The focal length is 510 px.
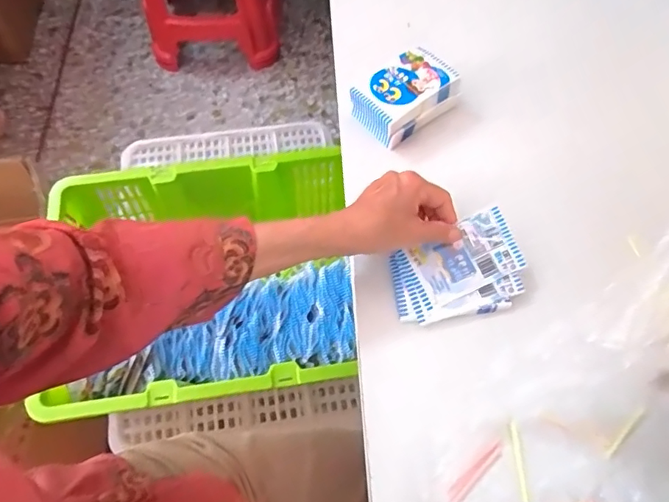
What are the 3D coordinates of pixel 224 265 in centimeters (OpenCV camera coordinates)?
(-8.5, 1.1, 39.4)

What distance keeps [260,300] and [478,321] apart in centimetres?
37.4

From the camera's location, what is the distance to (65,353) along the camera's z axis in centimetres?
33.5

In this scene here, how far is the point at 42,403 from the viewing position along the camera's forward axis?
621 millimetres

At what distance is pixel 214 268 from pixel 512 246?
27.3 centimetres

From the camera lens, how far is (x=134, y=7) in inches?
60.92

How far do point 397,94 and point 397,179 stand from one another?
13.9 cm

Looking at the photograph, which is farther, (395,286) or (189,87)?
(189,87)

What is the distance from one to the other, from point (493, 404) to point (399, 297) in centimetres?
12.3

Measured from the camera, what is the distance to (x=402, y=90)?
1.786 feet

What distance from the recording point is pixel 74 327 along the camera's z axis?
0.335 metres

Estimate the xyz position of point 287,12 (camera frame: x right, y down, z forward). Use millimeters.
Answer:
(-154, -779, 1666)

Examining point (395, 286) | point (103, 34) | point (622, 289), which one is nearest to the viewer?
point (622, 289)

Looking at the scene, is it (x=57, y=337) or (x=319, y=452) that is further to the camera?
(x=319, y=452)

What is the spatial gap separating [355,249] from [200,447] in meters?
0.261

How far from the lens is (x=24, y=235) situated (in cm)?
32.2

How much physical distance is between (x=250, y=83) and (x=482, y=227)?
113.9 centimetres

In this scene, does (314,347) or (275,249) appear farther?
(314,347)

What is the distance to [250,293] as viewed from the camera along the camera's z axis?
2.508 ft

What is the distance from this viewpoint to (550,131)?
2.349ft

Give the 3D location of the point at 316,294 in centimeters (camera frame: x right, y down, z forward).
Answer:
(-2.6, 6.4, 75.8)

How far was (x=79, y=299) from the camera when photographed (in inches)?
13.50

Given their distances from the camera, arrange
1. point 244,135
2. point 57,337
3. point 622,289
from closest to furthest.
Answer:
point 57,337
point 622,289
point 244,135
